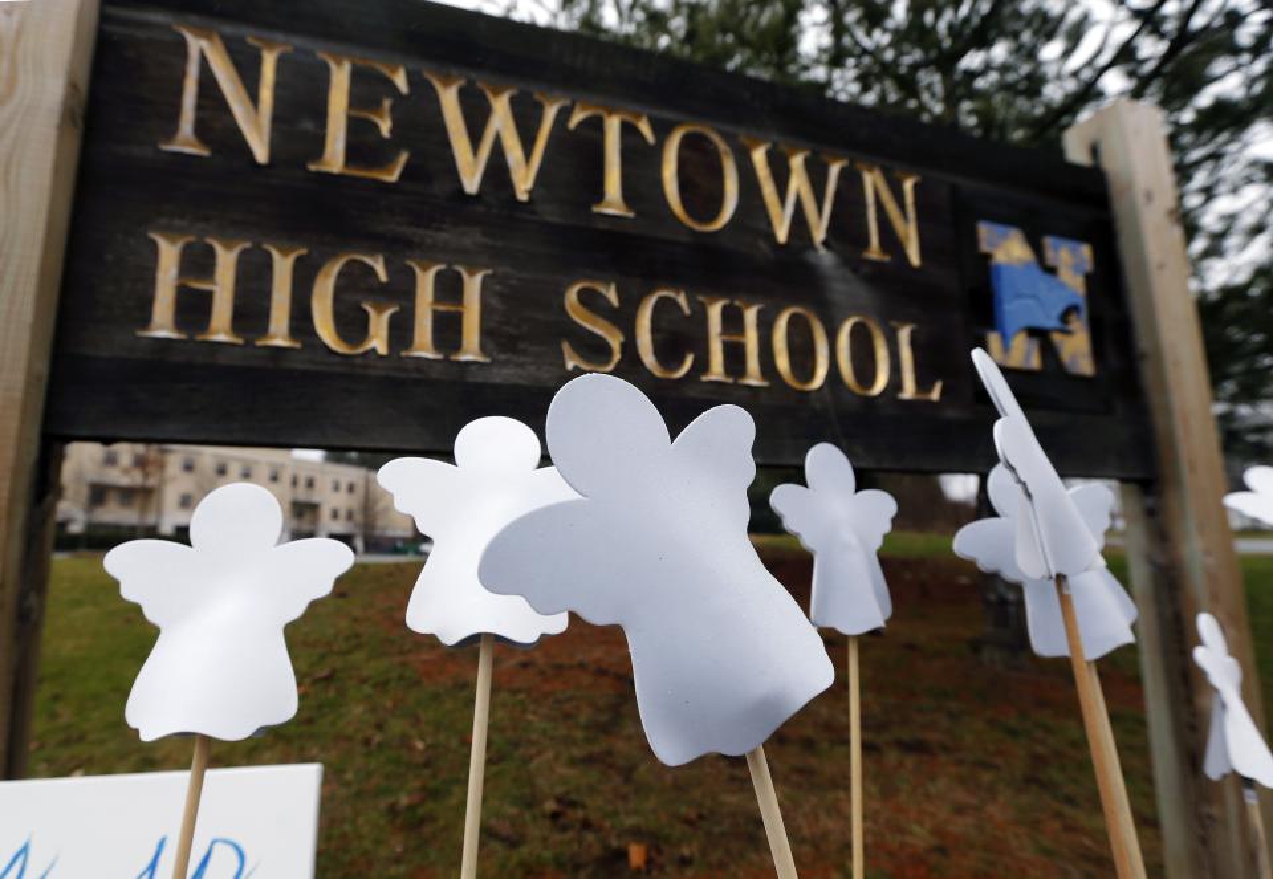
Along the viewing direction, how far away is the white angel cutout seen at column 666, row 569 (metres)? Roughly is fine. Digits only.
0.46
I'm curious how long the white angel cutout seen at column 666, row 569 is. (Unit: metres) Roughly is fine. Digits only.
0.24
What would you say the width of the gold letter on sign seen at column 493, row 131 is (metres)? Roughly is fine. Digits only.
0.20
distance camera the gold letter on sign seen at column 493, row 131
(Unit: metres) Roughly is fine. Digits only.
1.03
